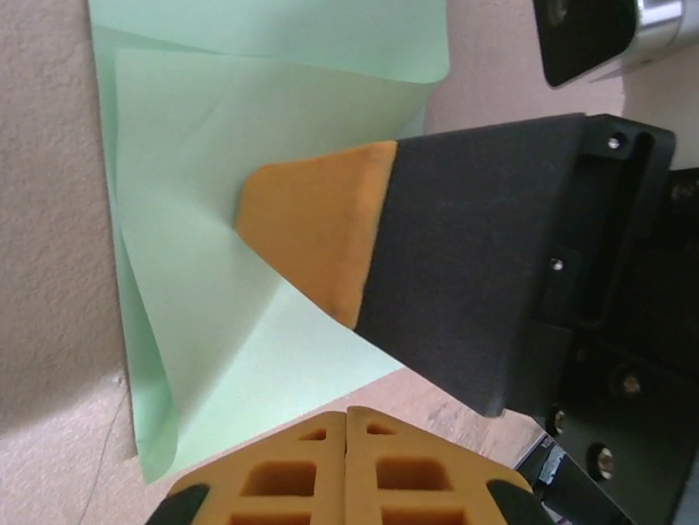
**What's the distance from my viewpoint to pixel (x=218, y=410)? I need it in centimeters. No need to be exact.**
In this image, the depth of pixel (x=218, y=410) is roughly 12cm.

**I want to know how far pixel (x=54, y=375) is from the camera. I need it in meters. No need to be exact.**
Pixel (x=54, y=375) has a depth from the camera of 0.09m.

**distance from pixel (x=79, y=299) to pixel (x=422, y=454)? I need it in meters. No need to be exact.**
A string stretched from pixel (x=79, y=299) to pixel (x=422, y=454) would measure 0.07m.

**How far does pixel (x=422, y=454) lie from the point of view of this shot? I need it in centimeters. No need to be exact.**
Pixel (x=422, y=454) appears at a camera distance of 7cm.

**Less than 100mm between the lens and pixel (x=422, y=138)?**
yep

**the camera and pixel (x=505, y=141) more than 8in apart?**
nope

